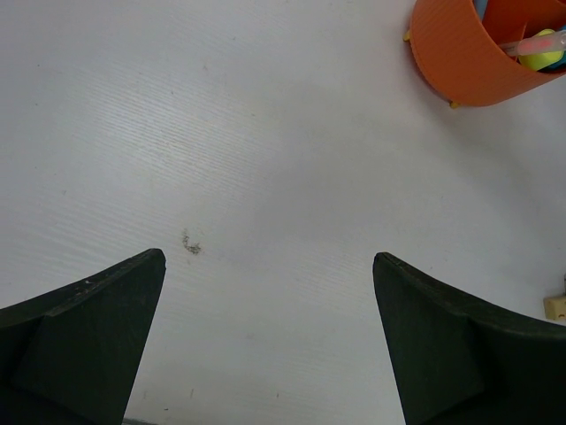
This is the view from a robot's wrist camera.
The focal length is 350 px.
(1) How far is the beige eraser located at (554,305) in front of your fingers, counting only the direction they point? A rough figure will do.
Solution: 3 in in the pointing direction.
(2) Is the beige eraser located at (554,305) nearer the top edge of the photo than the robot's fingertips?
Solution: No.
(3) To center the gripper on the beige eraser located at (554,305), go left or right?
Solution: Confirmed: right.
